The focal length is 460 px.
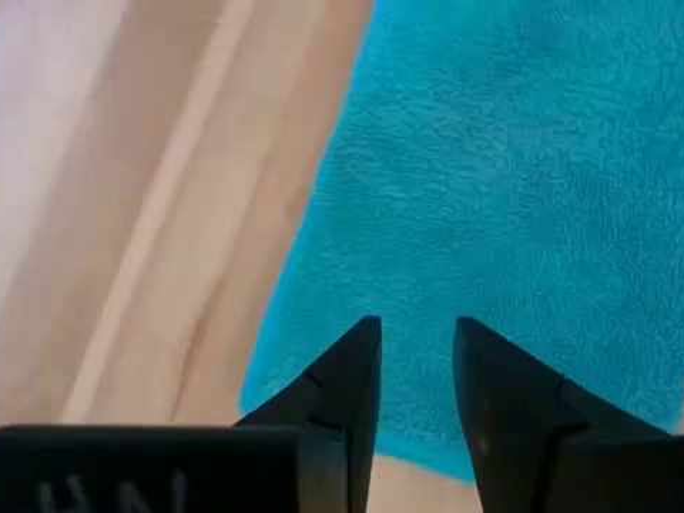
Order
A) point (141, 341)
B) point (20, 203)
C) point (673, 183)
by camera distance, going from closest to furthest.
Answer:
1. point (673, 183)
2. point (141, 341)
3. point (20, 203)

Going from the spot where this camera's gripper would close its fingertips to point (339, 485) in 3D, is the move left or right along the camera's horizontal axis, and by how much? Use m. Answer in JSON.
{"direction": "left", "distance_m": 0.018}

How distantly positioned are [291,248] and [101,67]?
0.408 ft

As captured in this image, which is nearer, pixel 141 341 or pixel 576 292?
pixel 576 292

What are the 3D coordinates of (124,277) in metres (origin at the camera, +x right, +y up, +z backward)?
(-0.089, -0.009, -0.196)

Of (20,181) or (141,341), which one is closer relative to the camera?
(141,341)

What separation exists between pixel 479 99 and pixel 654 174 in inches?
2.74

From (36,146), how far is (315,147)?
12.9cm

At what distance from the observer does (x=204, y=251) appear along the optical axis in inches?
7.49

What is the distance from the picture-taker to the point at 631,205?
6.24 inches

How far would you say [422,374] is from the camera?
0.538 ft

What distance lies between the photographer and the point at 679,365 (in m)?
0.148

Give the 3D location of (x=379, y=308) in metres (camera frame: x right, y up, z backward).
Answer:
(0.014, -0.019, -0.170)

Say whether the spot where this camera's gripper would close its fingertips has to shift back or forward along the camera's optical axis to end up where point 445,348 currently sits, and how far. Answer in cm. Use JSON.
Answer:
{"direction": "forward", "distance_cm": 5.5}

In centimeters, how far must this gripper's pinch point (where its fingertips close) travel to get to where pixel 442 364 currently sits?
6.1

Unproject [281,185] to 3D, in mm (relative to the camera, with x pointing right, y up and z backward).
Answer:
(-24, 28, -188)

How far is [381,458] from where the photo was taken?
0.164 meters

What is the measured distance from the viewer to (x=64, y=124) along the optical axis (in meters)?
0.213

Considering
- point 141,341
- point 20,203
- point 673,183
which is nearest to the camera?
point 673,183

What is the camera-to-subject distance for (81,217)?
0.671 feet

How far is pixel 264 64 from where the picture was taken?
198 millimetres

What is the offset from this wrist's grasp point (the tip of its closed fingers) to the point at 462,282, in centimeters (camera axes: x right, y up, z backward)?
(2.6, 1.0, -5.7)

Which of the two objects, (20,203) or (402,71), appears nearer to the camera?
(402,71)

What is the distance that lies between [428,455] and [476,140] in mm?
117

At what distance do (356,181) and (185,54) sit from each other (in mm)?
99

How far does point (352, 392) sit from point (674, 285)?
0.467ft

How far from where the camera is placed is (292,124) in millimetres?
191
